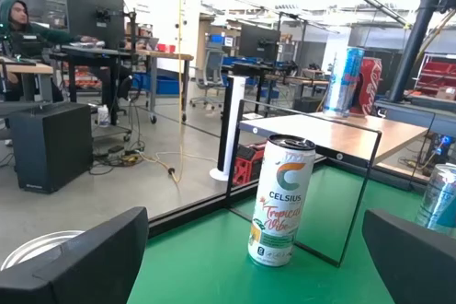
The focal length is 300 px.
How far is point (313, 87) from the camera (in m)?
3.902
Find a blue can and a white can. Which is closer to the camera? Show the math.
Blue can: pixel (344, 77), depth ≈ 58.6 cm
White can: pixel (289, 152), depth ≈ 31.2 cm
Depths: 31.2 < 58.6
Closer: white can
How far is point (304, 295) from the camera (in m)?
0.331
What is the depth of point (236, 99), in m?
2.332
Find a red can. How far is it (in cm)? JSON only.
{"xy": [370, 69], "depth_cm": 62.0}
